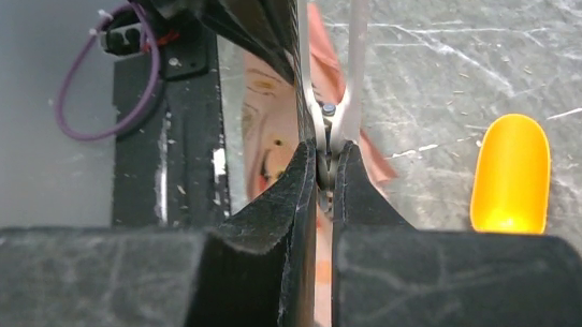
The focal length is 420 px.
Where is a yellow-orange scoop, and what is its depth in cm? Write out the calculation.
Location: (510, 195)
Opposite edges: (476, 170), (549, 176)
Size in the image = sqrt((549 - 476)^2 + (176 - 170)^2) = 73 px
Physical size: about 5.8 cm
Depth = focal length * physical size / size in the image = 420 * 5.8 / 73 = 33.4 cm
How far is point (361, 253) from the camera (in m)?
0.032
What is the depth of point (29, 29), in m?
0.562
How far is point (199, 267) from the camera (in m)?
0.034
